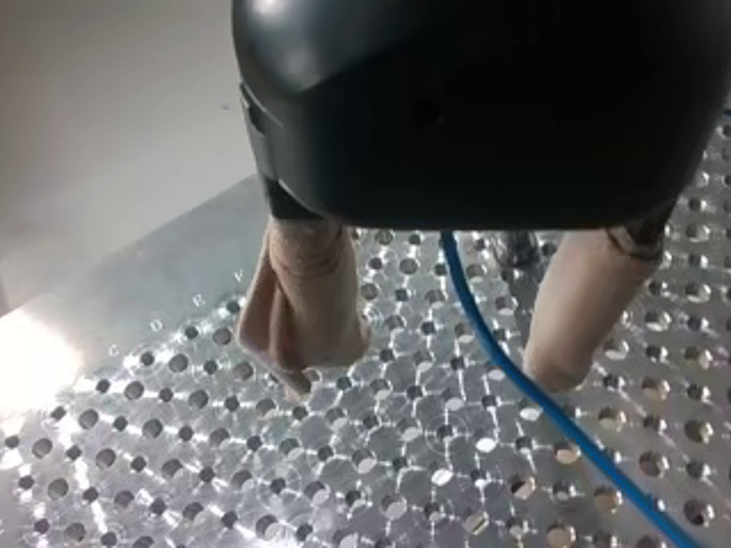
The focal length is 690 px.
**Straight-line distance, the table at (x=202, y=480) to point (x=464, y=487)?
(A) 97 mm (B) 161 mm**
A

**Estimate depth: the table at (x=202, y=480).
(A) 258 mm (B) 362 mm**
A

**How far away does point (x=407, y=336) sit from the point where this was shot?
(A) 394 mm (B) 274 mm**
B

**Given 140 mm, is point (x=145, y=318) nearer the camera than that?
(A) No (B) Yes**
A

